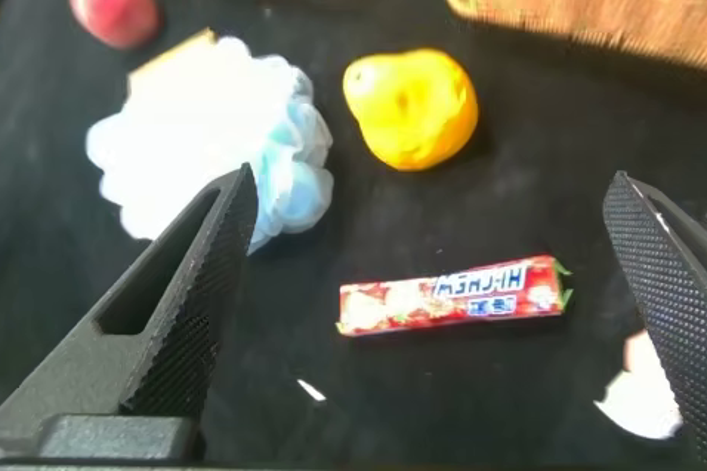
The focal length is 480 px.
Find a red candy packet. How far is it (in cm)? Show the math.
Position in the image: (511, 291)
Edge pixels: (340, 307), (559, 284)
Apparent size = √((559 - 340)² + (307 - 284)²) = 220 px
Real size ≈ 12.6 cm
Distance from the camera = focal length × real size / apparent size = 480 × 12.6 / 220 = 27.5 cm
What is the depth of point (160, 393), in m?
0.073
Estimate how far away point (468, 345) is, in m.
0.264
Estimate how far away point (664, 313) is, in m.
0.097
